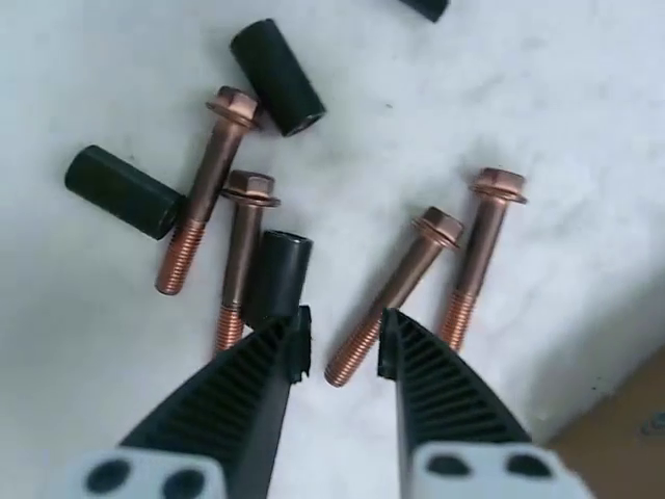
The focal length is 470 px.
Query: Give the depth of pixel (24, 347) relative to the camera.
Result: 17.5 cm
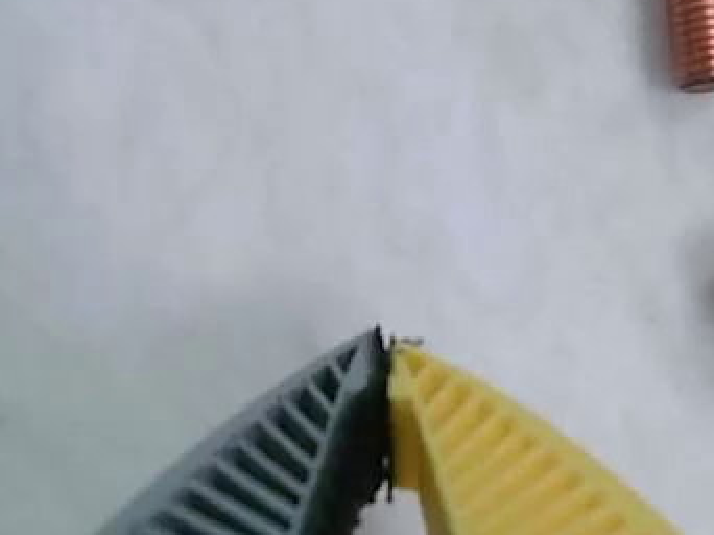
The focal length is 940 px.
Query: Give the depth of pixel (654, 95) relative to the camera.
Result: 14.2 cm
